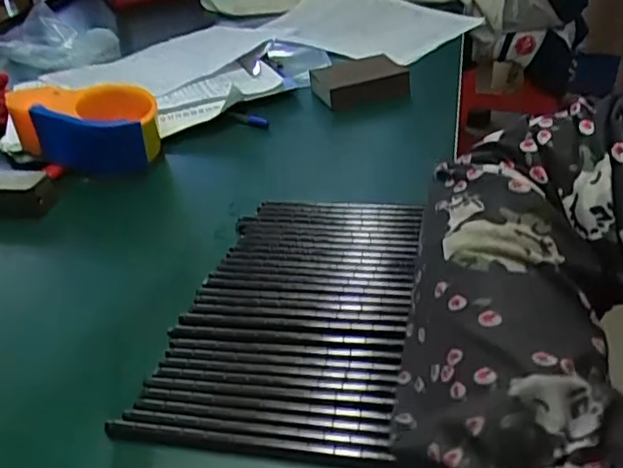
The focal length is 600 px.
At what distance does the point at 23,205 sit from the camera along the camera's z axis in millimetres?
542

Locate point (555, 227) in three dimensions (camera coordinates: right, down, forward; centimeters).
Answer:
(10.3, -0.3, 24.9)

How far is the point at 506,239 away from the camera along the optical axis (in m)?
0.247

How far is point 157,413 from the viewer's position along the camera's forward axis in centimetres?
33.4

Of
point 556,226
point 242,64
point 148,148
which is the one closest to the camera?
point 556,226

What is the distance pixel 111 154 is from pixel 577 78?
2038 mm

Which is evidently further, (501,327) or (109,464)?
(109,464)

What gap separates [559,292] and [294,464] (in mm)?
159

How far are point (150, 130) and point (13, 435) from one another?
1.054 ft

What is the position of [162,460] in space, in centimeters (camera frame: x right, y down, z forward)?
(-7.9, 12.0, 31.8)

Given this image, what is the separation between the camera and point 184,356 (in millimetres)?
369

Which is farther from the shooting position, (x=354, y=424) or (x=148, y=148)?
(x=148, y=148)

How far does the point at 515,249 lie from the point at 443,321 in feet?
0.137

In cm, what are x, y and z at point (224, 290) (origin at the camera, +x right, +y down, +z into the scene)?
(-6.0, 3.9, 41.4)

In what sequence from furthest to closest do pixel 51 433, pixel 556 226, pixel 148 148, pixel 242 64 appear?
1. pixel 242 64
2. pixel 148 148
3. pixel 51 433
4. pixel 556 226

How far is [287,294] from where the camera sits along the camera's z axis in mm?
404

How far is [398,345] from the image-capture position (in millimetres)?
355

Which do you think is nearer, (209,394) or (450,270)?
(450,270)

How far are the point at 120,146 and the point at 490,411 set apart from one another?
0.465 metres

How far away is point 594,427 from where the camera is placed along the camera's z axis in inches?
7.53

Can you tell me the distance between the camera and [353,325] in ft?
1.233

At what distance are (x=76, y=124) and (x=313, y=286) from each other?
11.64 inches

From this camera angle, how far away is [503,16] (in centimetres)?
101.8
